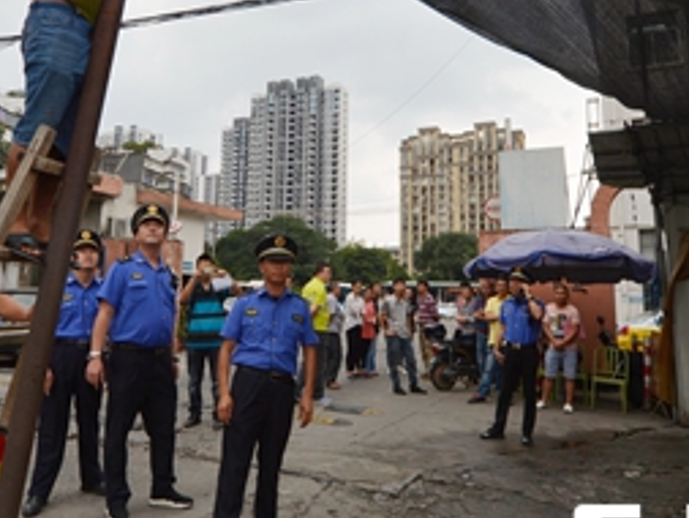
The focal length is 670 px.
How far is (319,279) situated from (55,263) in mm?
7691

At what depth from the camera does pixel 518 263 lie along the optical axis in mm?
10832

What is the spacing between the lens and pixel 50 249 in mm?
2182

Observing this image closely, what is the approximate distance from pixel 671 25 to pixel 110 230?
2539 centimetres

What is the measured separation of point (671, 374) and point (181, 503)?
777 cm

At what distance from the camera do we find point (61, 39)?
2.32m

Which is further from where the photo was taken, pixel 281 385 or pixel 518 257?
pixel 518 257

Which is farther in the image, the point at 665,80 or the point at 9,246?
the point at 665,80

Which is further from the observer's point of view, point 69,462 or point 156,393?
point 69,462

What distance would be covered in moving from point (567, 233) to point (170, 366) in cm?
831

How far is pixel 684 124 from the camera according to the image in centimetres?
745

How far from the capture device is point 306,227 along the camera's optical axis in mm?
58101

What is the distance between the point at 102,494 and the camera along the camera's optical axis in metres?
5.16

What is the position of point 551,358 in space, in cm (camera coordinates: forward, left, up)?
(1104, -321, -146)

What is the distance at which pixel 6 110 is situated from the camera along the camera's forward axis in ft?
183

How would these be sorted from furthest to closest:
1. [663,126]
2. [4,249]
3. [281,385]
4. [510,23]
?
[663,126]
[510,23]
[281,385]
[4,249]

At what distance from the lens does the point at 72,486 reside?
17.5 ft

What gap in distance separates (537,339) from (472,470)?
1898mm

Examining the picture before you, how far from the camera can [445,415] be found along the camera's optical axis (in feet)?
31.5

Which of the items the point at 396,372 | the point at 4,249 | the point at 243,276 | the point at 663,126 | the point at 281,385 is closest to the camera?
the point at 4,249

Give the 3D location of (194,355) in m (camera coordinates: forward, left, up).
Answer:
(7.82, 1.74, -1.05)

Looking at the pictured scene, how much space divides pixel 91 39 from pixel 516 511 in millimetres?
4518

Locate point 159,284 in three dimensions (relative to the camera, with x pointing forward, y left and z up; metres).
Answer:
(4.73, 1.32, -0.15)
